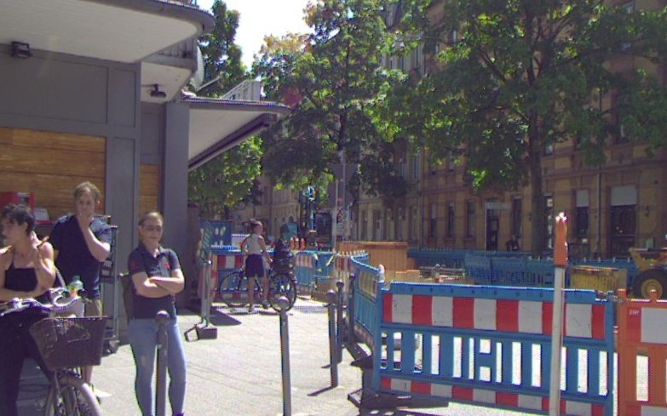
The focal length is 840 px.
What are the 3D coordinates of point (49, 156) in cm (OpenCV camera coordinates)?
(-331, -58, 953)

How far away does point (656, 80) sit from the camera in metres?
34.1

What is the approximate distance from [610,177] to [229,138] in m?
21.7

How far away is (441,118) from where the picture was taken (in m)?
33.4

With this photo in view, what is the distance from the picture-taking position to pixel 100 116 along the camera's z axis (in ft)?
32.7

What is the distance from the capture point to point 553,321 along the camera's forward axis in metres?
7.14

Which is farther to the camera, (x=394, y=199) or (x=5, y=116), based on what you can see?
(x=394, y=199)

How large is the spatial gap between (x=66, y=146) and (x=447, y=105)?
24573mm

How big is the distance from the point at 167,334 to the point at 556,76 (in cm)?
2325

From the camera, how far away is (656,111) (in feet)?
89.5

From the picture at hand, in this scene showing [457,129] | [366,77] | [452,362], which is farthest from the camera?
[366,77]

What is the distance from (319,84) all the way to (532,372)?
48185mm

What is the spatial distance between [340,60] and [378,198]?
1166cm

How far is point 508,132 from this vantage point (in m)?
31.8

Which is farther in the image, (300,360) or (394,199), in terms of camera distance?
(394,199)

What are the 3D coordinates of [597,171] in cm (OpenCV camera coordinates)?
(1130, -152, 3752)

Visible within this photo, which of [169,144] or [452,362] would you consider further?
[169,144]

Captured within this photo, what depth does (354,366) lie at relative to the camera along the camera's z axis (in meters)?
8.68

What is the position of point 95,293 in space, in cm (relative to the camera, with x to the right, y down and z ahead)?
(-162, 55, 555)

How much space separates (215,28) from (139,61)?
5.05 ft

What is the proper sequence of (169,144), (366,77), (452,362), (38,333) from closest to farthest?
(38,333) < (452,362) < (169,144) < (366,77)

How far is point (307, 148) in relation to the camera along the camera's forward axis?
2115 inches

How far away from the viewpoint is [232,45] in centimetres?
4060
